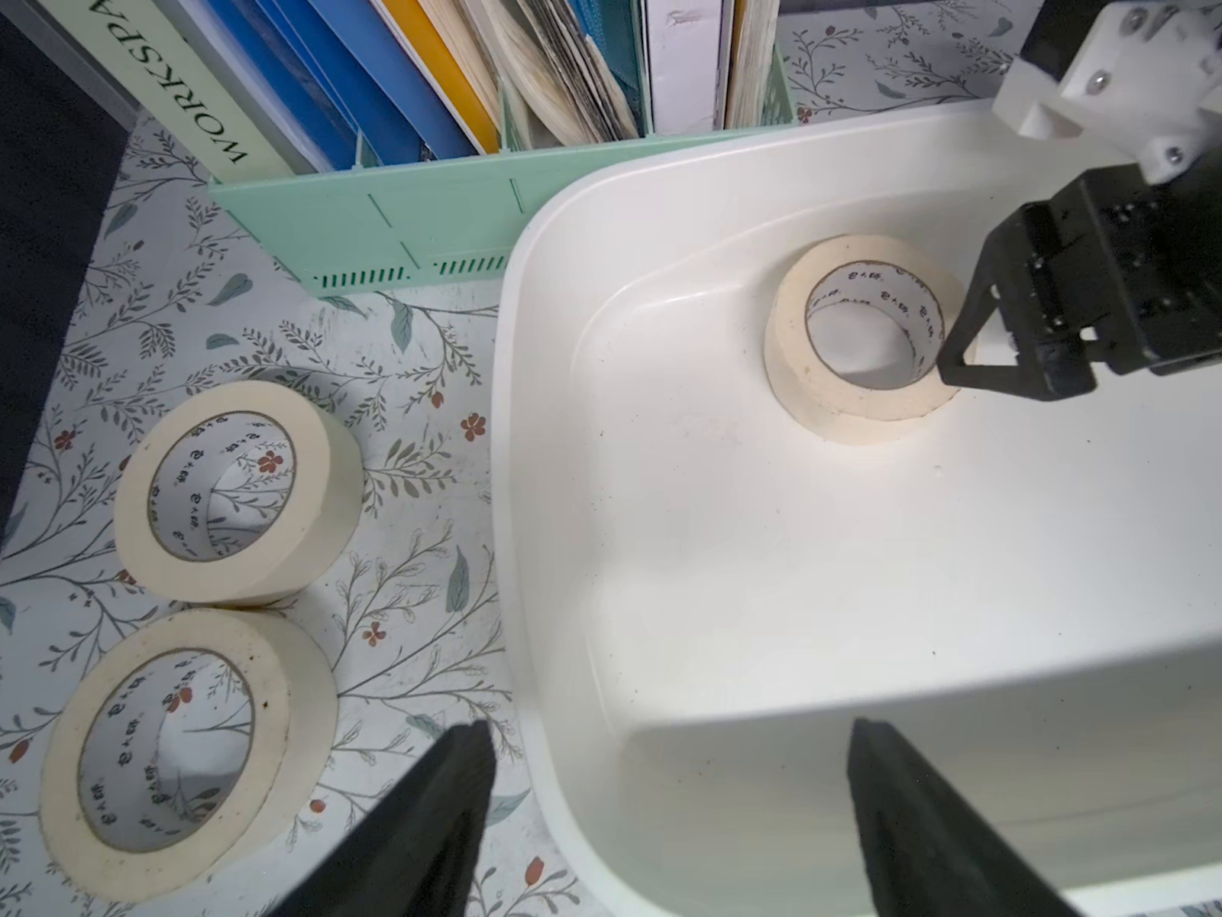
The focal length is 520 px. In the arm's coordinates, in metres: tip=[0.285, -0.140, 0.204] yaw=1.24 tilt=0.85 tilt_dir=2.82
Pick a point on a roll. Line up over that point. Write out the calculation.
Roll: pixel (239, 494)
Spot straight below the gripper: (667, 700)
Error right in the picture ≈ -0.263 m
Error up in the picture ≈ 0.107 m
Picture right, in the arm's axes = (cos(yaw), sin(yaw)) = (cos(1.24), sin(1.24)) = (0.325, 0.946)
Picture up, in the arm's axes = (-sin(yaw), cos(yaw)) = (-0.946, 0.325)
Move = error right · picture right + error up · picture up = -0.263 · (0.325, 0.946) + 0.107 · (-0.946, 0.325) = (-0.187, -0.214) m
New position = tip + move = (0.285, -0.140) + (-0.187, -0.214) = (0.098, -0.354) m
Distance to move = √((-0.187)² + (-0.214)²) = 0.284 m
Lined up to begin with (within 0.02 m)? 0.284 ≥ 0.02, so no
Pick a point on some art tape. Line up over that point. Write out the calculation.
Art tape: pixel (875, 272)
Spot straight below the gripper: (667, 700)
Error right in the picture ≈ 0.129 m
Error up in the picture ≈ 0.227 m
Picture right, in the arm's axes = (cos(yaw), sin(yaw)) = (cos(1.24), sin(1.24)) = (0.325, 0.946)
Picture up, in the arm's axes = (-sin(yaw), cos(yaw)) = (-0.946, 0.325)
Move = error right · picture right + error up · picture up = 0.129 · (0.325, 0.946) + 0.227 · (-0.946, 0.325) = (-0.173, 0.196) m
New position = tip + move = (0.285, -0.140) + (-0.173, 0.196) = (0.112, 0.056) m
Distance to move = √((-0.173)² + 0.196²) = 0.261 m
Lined up to begin with (within 0.02 m)? 0.261 ≥ 0.02, so no
